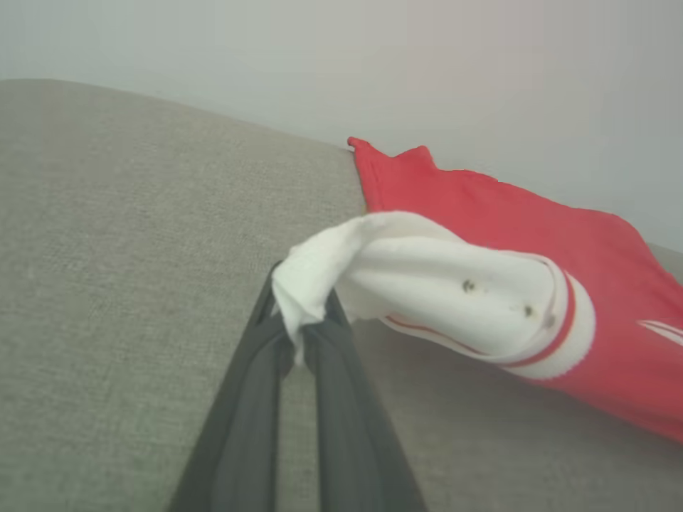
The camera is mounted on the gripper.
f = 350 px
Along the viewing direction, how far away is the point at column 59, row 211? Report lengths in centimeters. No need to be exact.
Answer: The depth is 19cm.
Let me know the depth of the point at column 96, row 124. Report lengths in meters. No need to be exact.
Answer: It's 0.27m away.
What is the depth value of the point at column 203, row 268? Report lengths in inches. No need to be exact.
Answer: 8in, roughly.
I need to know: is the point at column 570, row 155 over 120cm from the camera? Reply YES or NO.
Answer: NO
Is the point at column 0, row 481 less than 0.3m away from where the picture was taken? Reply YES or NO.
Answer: YES
